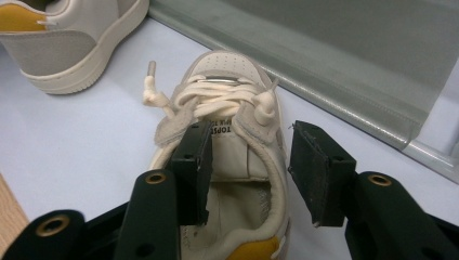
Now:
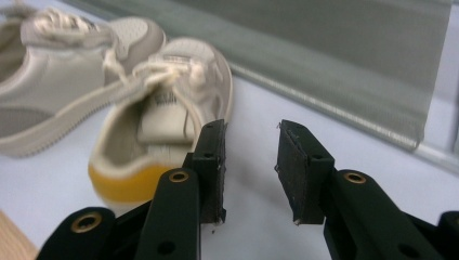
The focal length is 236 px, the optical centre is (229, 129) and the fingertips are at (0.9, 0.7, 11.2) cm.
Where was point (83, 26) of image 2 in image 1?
out of view
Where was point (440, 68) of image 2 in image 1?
[456, 66]
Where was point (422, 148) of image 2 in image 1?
[412, 148]
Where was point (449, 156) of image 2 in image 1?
[440, 158]
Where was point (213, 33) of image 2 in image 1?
[217, 17]
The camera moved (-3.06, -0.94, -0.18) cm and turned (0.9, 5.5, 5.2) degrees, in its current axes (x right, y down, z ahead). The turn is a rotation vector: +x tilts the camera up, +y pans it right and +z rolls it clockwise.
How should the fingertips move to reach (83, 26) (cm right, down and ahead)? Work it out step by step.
Same point in image 1: out of view, so can't triangulate
Depth by eye ≈ 16.0 cm
Right of the camera ≈ -10.0 cm
Down from the camera ≈ -7.1 cm
From the fingertips = (right, down, depth) - fingertips = (-10.0, -7.1, 16.0) - (0.9, 0.7, 11.2) = (-10.9, -7.8, 4.8) cm
Is that point where the fingertips would close? no
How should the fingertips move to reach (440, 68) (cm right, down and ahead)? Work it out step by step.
Same point in image 1: (456, 66)
Lens distortion: small
Corrected for the turn = (456, 66) rotated by (-0.9, -5.5, -5.2) degrees = (409, 57)
Shift in x = 409 - 440 = -31 px
Pixels from centre = 409 - 229 = 180 px
Depth = (focal length · move right - pixels from centre · move ahead) / shift = (236 · (-3.06) - 180 · (-0.18)) / (-31) = (-722.16 - (-32.4)) / (-31) = -689.76 / (-31) = 22.3 cm
Right of the camera ≈ 20.1 cm
Down from the camera ≈ -5.8 cm
From the fingertips = (right, down, depth) - fingertips = (20.1, -5.8, 22.3) - (0.9, 0.7, 11.2) = (19.2, -6.5, 11.1) cm
Is that point where the fingertips would close? no
